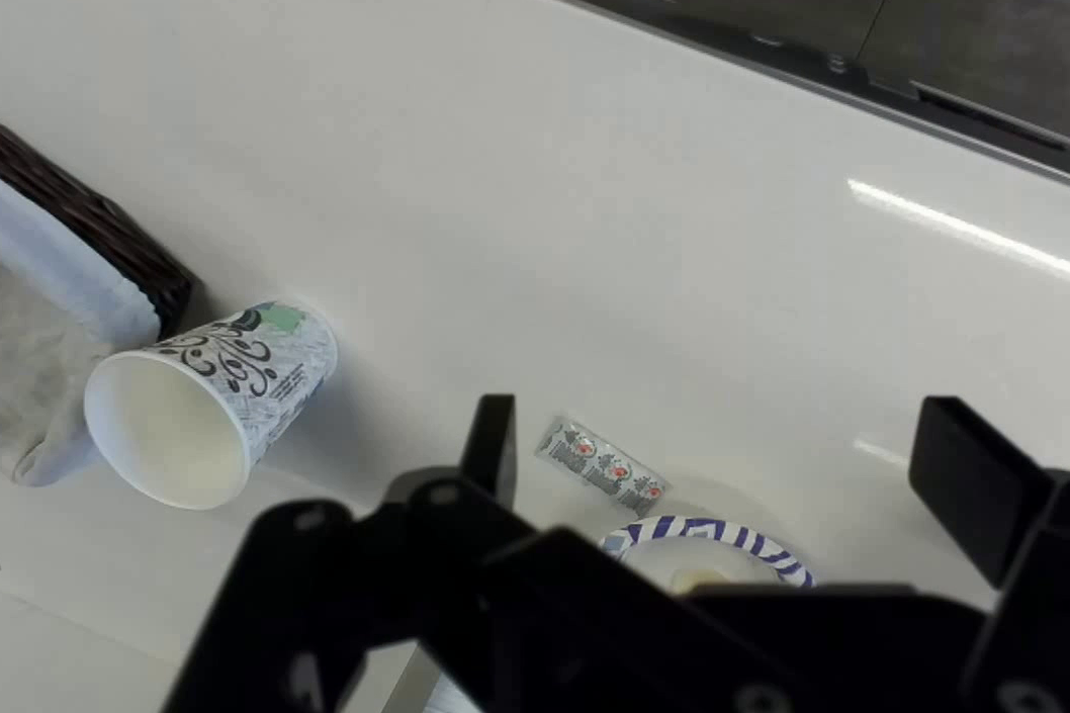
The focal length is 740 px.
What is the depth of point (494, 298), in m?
0.418
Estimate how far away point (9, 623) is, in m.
0.618
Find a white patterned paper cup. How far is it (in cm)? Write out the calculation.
Pixel: (192, 399)
Opposite edges: (193, 329), (245, 480)
Size in pixels = √((245 - 193)² + (480 - 329)²) = 160 px
True size ≈ 8.0 cm
Distance = focal length × true size / size in pixels = 740 × 8.0 / 160 = 37.0 cm
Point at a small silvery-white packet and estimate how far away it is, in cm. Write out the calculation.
Pixel: (574, 448)
Opposite edges: (546, 432), (659, 499)
Size in pixels = √((659 - 546)² + (499 - 432)²) = 131 px
True size ≈ 7.8 cm
Distance = focal length × true size / size in pixels = 740 × 7.8 / 131 = 44.1 cm
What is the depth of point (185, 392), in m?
0.368
